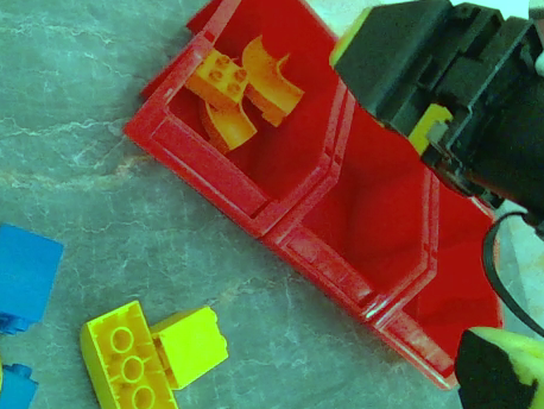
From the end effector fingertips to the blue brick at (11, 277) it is 15.1 centimetres.
